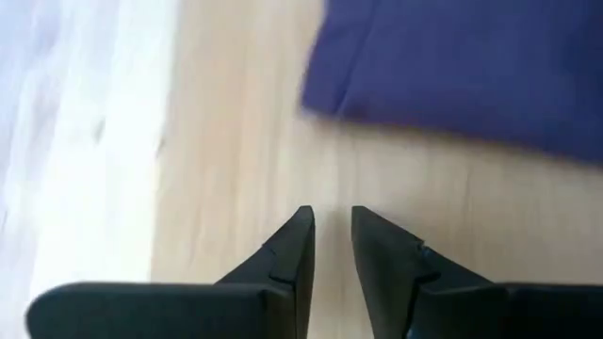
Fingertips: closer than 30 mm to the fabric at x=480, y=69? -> No.
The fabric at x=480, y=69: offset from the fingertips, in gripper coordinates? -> 51 mm to the right, 53 mm up, 14 mm forward.
